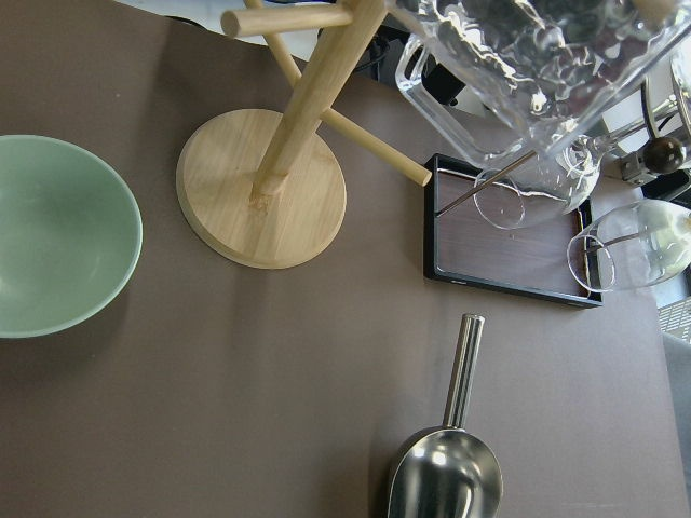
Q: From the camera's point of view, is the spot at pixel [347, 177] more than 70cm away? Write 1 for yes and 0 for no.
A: 0
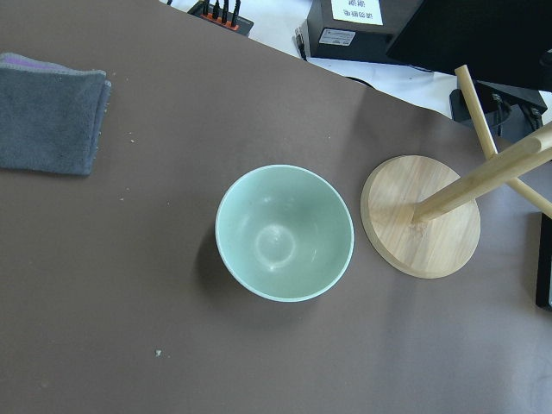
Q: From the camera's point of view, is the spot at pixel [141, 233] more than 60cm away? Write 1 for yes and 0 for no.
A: 0
